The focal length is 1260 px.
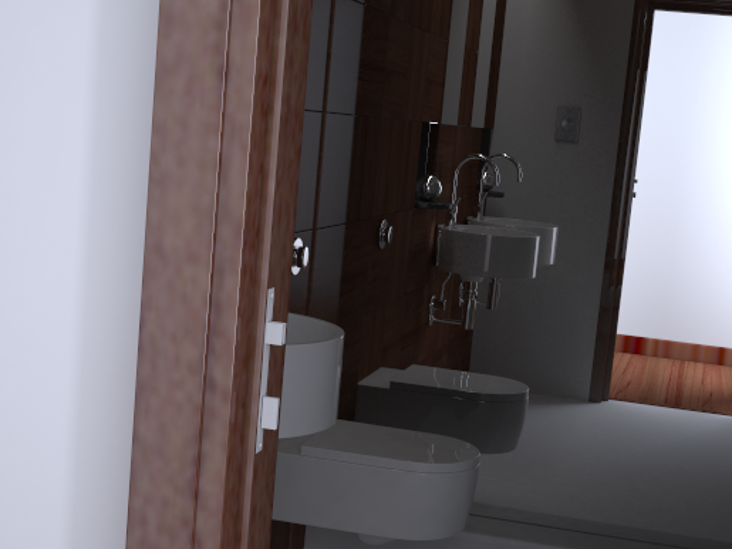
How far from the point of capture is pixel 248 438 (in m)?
1.03

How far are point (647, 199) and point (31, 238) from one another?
8.71ft

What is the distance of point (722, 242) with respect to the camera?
3.47 m

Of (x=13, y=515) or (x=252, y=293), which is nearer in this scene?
(x=252, y=293)

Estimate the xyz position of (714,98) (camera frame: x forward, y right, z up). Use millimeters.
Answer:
(3436, 959, 483)

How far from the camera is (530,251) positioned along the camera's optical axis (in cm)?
361

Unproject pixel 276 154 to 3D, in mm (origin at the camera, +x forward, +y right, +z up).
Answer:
(1004, -70, 95)

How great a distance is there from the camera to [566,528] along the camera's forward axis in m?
3.66

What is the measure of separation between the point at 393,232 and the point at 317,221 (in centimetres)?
33

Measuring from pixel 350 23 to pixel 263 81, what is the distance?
262cm

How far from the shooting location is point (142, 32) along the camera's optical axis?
1042 millimetres

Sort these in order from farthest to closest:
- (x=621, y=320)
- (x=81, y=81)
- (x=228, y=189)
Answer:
(x=621, y=320), (x=81, y=81), (x=228, y=189)

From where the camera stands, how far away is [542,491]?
367cm

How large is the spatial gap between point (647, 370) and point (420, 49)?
1.13 metres

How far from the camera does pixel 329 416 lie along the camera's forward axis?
2.30 metres

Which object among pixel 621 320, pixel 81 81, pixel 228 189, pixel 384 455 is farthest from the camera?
pixel 621 320

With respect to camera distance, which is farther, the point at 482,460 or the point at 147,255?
the point at 482,460

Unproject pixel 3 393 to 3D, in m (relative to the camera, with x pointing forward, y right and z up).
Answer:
(1.11, -0.31, -0.10)

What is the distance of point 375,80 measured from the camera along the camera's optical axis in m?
3.68

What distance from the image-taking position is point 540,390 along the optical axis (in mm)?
3640

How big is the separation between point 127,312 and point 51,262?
0.26 feet

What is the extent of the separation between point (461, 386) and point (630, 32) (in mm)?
1122

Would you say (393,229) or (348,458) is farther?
(393,229)
